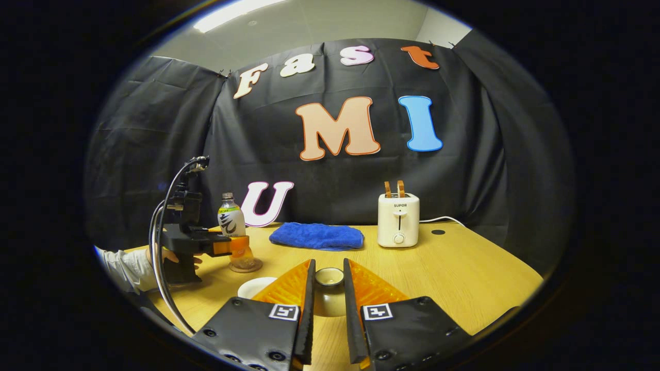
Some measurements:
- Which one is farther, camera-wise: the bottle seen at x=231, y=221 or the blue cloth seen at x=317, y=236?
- I'd go with the blue cloth.
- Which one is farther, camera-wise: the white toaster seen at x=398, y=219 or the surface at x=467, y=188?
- I'd go with the surface at x=467, y=188.
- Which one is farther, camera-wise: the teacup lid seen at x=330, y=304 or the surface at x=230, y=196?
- I'd go with the surface at x=230, y=196.
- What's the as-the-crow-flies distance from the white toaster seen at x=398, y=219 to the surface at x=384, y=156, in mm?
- That's roughly 353mm.
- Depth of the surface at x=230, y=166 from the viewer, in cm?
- It's about 91.9cm away.
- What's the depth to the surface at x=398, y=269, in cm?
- Looks like 32.2cm.
